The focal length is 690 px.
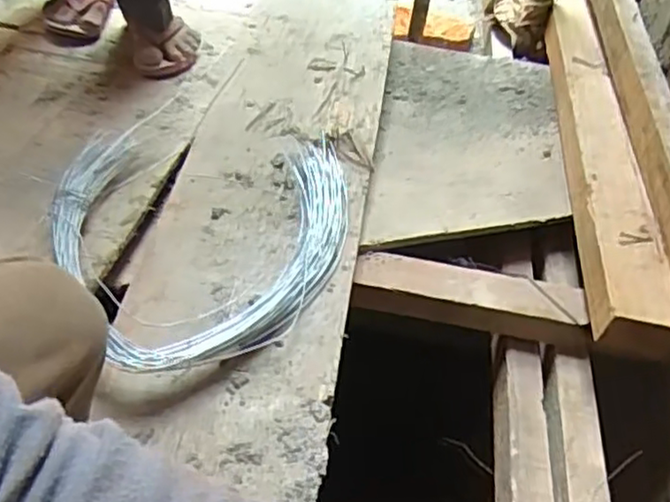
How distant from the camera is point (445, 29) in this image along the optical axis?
1463 mm

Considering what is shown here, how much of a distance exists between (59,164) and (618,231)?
710mm

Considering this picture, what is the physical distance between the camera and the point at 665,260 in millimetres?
810

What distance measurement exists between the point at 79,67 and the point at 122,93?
12.8 cm

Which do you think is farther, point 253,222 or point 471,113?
point 471,113

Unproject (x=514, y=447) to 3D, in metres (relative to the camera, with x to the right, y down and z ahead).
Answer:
(0.195, 0.214, 0.745)

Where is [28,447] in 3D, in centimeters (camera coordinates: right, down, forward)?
(-9.4, 6.0, 21.0)

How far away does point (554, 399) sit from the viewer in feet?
2.70

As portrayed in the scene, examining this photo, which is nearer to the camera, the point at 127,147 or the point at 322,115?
the point at 127,147

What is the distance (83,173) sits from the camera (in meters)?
0.82

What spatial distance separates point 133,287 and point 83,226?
0.09 meters

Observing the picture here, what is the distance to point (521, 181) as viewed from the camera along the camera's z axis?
0.98 metres

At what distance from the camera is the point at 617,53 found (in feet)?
3.73

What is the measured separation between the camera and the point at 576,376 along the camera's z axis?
811mm

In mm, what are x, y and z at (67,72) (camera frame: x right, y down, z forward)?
(-419, -279, 1075)

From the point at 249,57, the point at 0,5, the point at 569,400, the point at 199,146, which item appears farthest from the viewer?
the point at 0,5

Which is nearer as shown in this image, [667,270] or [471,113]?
[667,270]

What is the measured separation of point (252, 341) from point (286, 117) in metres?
0.38

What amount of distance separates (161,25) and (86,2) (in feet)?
0.61

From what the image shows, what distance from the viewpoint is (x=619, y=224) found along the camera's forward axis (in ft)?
2.81

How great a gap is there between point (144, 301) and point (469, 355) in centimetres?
118.6

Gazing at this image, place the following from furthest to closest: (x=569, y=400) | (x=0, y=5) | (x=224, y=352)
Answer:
(x=0, y=5), (x=569, y=400), (x=224, y=352)

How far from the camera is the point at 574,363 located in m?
0.83
